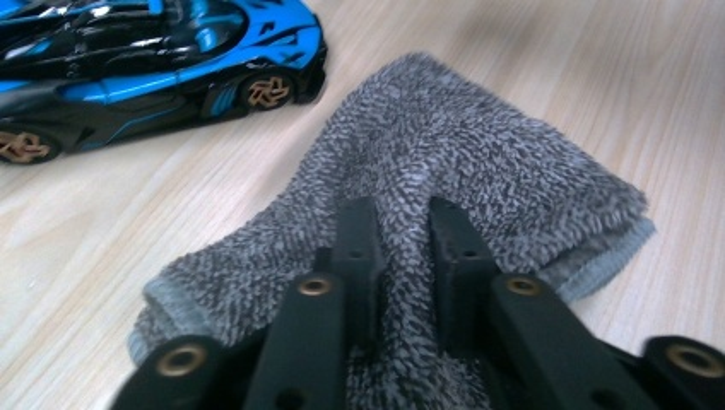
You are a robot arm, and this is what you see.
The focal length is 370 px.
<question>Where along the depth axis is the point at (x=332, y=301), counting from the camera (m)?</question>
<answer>0.063</answer>
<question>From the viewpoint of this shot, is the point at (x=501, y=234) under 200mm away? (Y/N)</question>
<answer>Y</answer>
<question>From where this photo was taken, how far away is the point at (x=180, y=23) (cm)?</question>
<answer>14.3</answer>
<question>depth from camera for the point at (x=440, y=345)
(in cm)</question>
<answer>7.4</answer>
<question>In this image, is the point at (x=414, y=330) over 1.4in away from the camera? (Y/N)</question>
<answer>Y</answer>
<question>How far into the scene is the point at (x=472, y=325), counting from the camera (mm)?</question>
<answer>71</answer>
